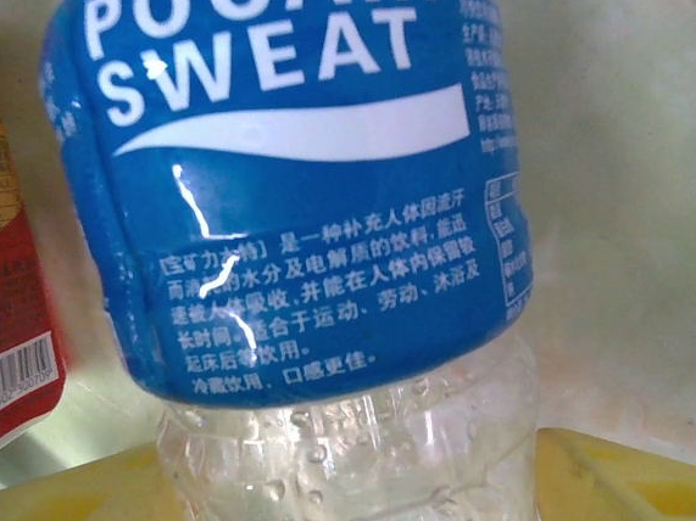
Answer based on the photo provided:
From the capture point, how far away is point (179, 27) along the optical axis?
55 millimetres

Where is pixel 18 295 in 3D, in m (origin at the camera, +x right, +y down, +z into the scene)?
(-0.066, 0.007, 0.096)

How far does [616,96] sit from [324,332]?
0.08 meters

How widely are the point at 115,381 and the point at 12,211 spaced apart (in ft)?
0.17

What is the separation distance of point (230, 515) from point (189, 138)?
0.06m

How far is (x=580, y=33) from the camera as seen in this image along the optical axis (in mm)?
95

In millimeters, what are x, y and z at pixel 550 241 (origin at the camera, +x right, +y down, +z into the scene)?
(45, -4, 104)

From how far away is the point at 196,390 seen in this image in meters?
0.06

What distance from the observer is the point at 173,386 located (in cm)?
6.2

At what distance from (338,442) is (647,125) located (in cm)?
8.9

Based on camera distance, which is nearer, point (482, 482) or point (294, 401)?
point (294, 401)

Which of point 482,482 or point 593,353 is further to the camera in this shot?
point 593,353

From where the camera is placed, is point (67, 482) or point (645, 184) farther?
point (645, 184)

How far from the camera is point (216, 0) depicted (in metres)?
0.06

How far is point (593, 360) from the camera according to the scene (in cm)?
10.9

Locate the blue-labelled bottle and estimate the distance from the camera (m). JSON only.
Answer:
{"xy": [295, 196], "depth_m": 0.057}

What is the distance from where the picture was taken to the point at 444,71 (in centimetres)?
6.1

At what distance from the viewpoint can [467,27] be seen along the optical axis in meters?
0.06
